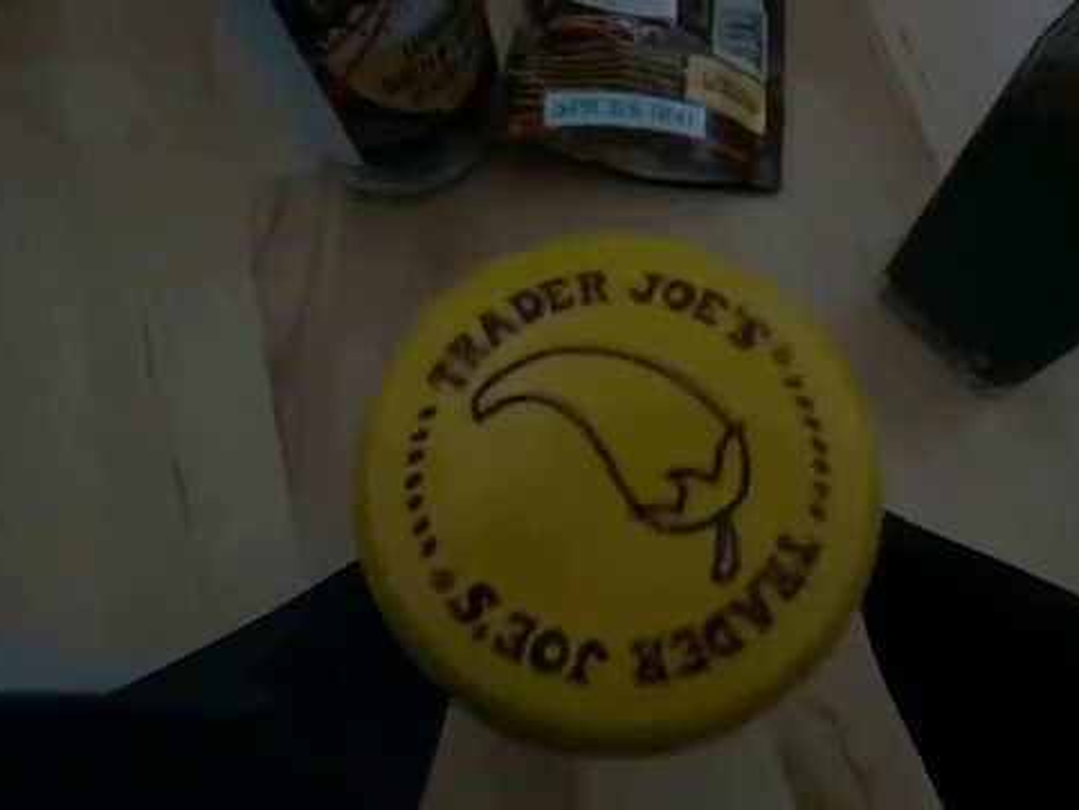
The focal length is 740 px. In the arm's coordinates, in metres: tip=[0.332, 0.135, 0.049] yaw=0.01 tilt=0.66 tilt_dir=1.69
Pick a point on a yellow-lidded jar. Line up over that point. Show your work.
Yellow-lidded jar: pixel (621, 487)
Going straight down, the gripper lands at: (674, 535)
Offset right in the image ≈ -0.005 m
Offset up in the image ≈ -0.002 m
Image right, in the arm's axes = (cos(yaw), sin(yaw)) = (cos(0.01), sin(0.01)) = (1.000, 0.010)
Image up, in the arm's axes = (-sin(yaw), cos(yaw)) = (-0.010, 1.000)
Move = offset right · image right + offset up · image up = -0.005 · (1.000, 0.010) + (-0.002) · (-0.010, 1.000) = (-0.005, -0.002) m
New position = tip + move = (0.332, 0.135) + (-0.005, -0.002) = (0.327, 0.133) m
Distance to move = √((-0.005)² + (-0.002)²) = 0.005 m
Lined up already (within 0.02 m)? 0.005 < 0.02, so yes
